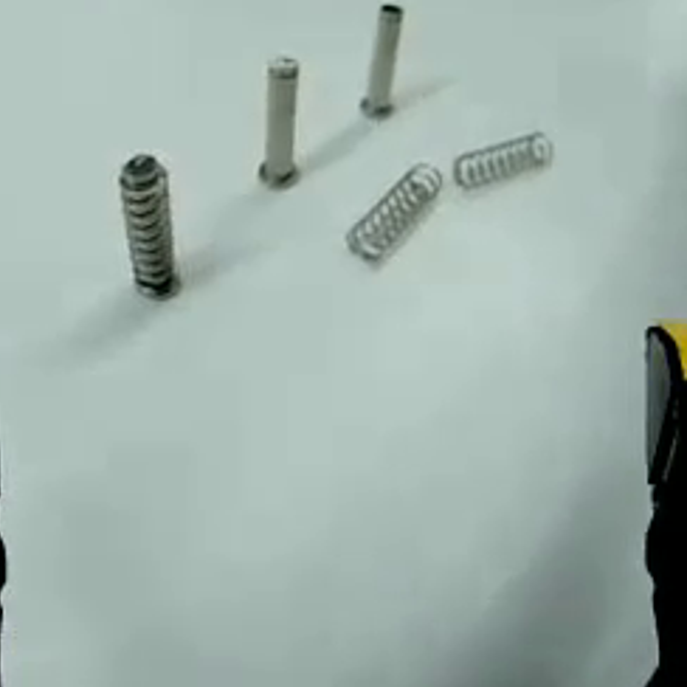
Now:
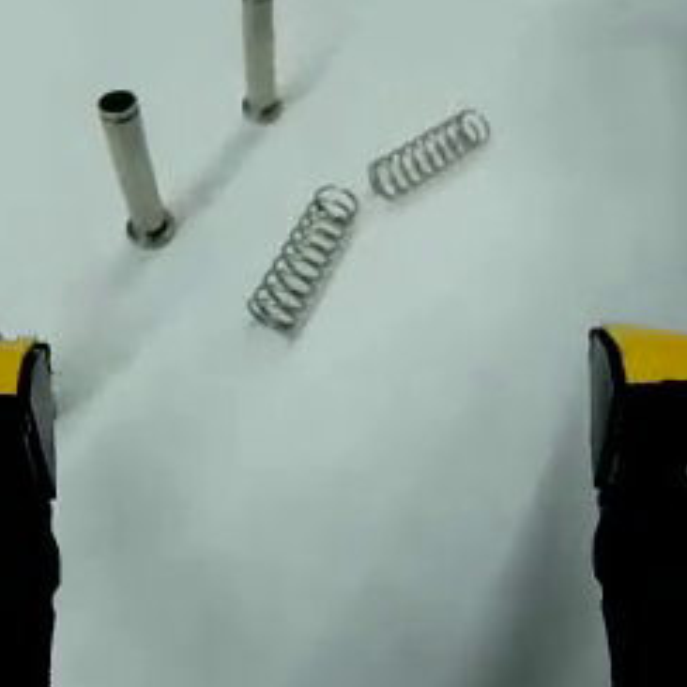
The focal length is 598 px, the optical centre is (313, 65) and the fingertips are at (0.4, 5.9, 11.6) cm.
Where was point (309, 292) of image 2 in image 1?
[393, 238]
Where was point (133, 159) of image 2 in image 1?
[284, 112]
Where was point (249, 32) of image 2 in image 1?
[379, 44]
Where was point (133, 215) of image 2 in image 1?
[268, 159]
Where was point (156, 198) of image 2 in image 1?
[290, 150]
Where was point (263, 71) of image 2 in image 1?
[384, 78]
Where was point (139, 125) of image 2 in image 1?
[295, 87]
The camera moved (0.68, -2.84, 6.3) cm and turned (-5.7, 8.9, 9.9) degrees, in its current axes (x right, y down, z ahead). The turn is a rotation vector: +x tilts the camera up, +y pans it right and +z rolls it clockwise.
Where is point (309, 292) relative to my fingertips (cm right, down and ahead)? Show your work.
Same point in image 1: (393, 238)
Lens distortion: small
With the camera's turn undone = (393, 238) rotated by (5.7, -8.9, -9.9) degrees = (322, 166)
Shift in y = 166 - 292 = -126 px
Pixels from centre = 166 - 65 = 101 px
Depth = (focal length * move down - pixels from centre * move ahead) / shift = (598 * (-2.84) - 101 * 6.3) / (-126) = (-1698.32 - 636.3) / (-126) = -2334.62 / (-126) = 18.5 cm
Right of the camera: about -0.1 cm
Down from the camera: about 7.5 cm
Offset = (right, down, depth) - fingertips = (-0.1, 7.5, 18.5) - (0.4, 5.9, 11.6) = (-0.5, 1.6, 6.9) cm
Between the fingers? no
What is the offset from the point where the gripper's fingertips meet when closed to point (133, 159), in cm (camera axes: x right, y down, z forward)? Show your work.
Same point in image 1: (284, 112)
Lens distortion: small
With the camera's turn undone = (284, 112) rotated by (5.7, -8.9, -9.9) degrees = (194, 65)
Shift in y = 65 - 159 = -94 px
Pixels from centre = 65 - 65 = 0 px
Depth = (focal length * move down - pixels from centre * move ahead) / shift = (598 * (-2.84) - 0 * 6.3) / (-94) = (-1698.32 - 0) / (-94) = -1698.32 / (-94) = 18.1 cm
Right of the camera: about -5.7 cm
Down from the camera: about 3.0 cm
Offset = (right, down, depth) - fingertips = (-5.7, 3.0, 18.1) - (0.4, 5.9, 11.6) = (-6.1, -2.9, 6.5) cm
Between the fingers? no
